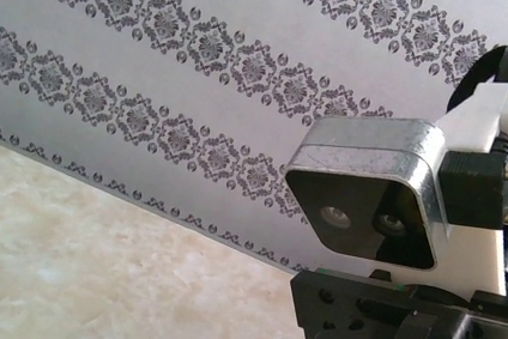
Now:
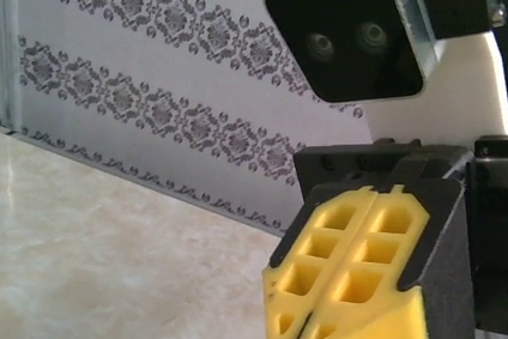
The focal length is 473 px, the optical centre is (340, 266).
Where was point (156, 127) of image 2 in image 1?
[87, 114]
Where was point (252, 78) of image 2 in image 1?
[198, 73]
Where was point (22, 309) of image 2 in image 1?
out of view
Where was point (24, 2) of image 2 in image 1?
out of view
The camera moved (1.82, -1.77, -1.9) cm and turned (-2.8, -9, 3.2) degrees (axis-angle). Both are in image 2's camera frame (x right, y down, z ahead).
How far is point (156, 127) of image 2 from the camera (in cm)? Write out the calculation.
Same point in image 1: (87, 114)
Lens distortion: small
Corrected for the turn = (87, 114) rotated by (2.8, 9, -3.2) degrees = (165, 111)
Disparity in y = 111 - 127 = -16 px
Pixels from centre = 111 - 266 = -155 px
Depth = (focal length × move down - pixels from centre × move ahead) / disparity = (473 × (-1.77) - (-155) × (-1.9)) / (-16) = (-837.21 - 294.5) / (-16) = -1131.71 / (-16) = 70.7 cm
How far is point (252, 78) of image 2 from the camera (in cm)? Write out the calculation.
Same point in image 1: (198, 73)
Lens distortion: small
Corrected for the turn = (198, 73) rotated by (2.8, 9, -3.2) degrees = (263, 59)
Disparity in y = 59 - 78 = -19 px
Pixels from centre = 59 - 266 = -207 px
Depth = (focal length × move down - pixels from centre × move ahead) / disparity = (473 × (-1.77) - (-207) × (-1.9)) / (-19) = (-837.21 - 393.3) / (-19) = -1230.51 / (-19) = 64.8 cm
